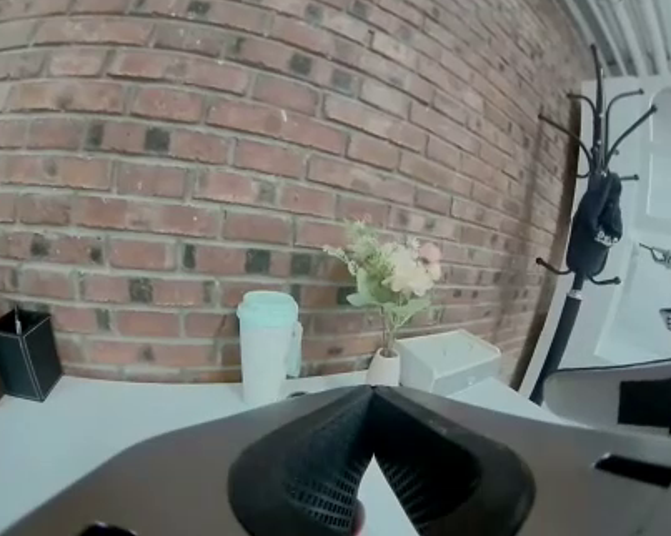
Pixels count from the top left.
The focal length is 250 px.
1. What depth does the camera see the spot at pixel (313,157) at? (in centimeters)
Roughly 42.3 cm from the viewpoint.
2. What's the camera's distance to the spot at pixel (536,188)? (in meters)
0.718 m from the camera.
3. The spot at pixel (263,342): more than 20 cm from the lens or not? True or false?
True
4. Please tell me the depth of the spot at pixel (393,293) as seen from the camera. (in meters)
I'd say 0.362 m.
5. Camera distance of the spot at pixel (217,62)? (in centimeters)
32.2 cm or so.
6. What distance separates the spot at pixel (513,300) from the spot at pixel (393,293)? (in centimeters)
That's roughly 73.1 cm.
